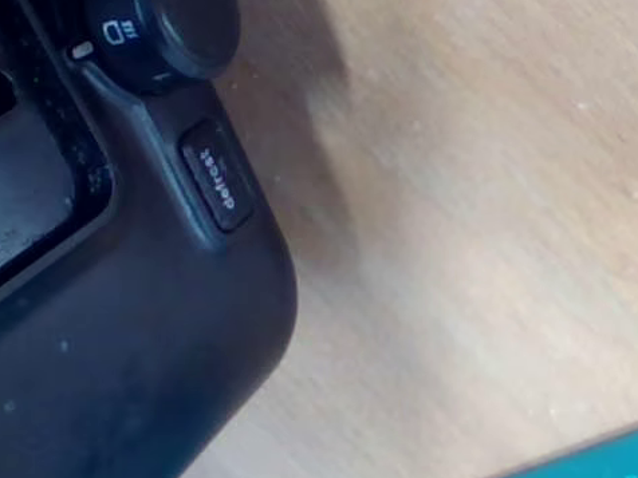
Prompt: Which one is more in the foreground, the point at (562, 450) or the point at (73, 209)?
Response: point at (73, 209)

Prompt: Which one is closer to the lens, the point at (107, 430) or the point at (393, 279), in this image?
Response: point at (107, 430)

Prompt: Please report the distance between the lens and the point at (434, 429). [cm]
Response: 34.9

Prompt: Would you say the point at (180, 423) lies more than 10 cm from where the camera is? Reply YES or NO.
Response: YES

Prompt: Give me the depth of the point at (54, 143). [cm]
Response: 23.0

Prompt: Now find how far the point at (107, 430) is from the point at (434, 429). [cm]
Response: 14.5

